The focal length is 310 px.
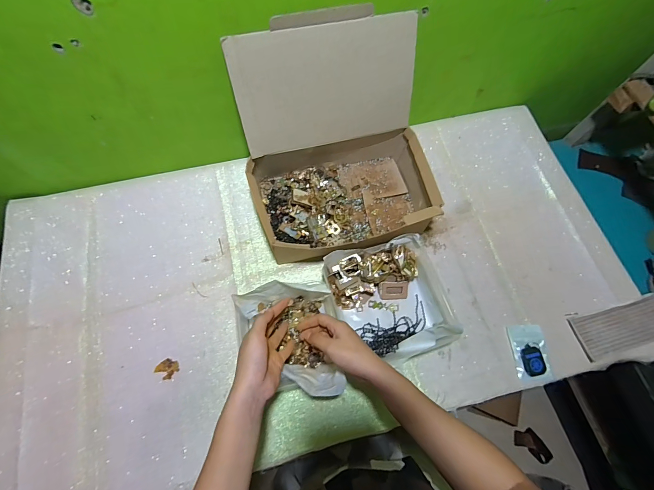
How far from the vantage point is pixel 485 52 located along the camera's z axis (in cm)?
61.2

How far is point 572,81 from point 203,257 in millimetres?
916

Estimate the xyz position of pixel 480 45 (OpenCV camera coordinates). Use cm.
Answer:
(29.5, -38.3, 59.5)

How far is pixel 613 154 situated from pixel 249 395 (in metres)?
1.117

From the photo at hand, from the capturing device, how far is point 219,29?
451 millimetres

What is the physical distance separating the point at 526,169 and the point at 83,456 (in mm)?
1010

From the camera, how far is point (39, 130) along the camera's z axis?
52.1 centimetres

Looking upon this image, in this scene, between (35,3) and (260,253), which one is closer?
(35,3)

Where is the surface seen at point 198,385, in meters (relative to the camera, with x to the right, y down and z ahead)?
(-0.225, 0.246, 0.542)

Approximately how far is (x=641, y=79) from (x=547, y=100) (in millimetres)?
166

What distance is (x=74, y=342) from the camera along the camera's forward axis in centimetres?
55.5

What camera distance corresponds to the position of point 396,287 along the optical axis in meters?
0.600

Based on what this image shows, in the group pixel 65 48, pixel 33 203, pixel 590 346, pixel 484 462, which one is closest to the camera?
pixel 484 462

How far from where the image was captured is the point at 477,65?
0.640 metres

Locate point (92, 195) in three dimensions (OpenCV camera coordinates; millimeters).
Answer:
(-496, -105, 656)

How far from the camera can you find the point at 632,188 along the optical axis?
849 millimetres

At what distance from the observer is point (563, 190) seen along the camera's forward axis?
67.9cm

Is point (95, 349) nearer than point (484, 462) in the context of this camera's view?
No

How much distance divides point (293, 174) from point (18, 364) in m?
0.593

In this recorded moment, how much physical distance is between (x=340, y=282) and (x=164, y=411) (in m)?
0.371

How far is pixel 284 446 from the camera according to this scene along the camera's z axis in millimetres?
516

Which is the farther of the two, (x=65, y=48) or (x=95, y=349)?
(x=95, y=349)

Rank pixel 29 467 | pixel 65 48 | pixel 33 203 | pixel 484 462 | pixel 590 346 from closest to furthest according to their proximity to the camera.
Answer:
pixel 484 462 < pixel 65 48 < pixel 29 467 < pixel 590 346 < pixel 33 203
